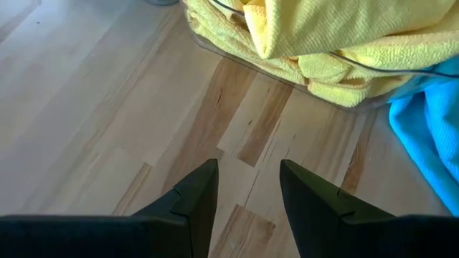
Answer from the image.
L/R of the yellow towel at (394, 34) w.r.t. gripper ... right
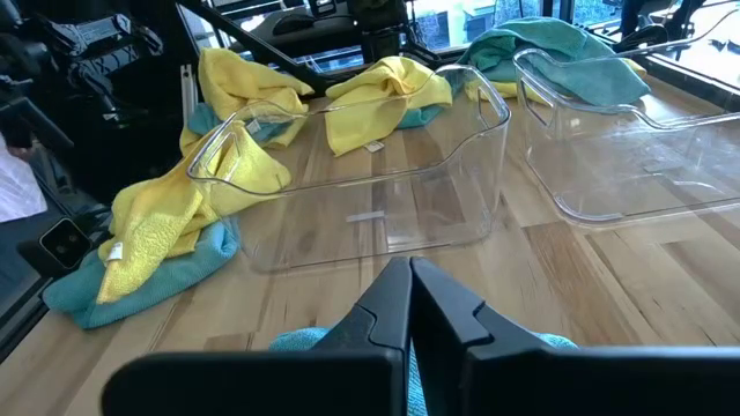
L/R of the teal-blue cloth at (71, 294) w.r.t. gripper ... left
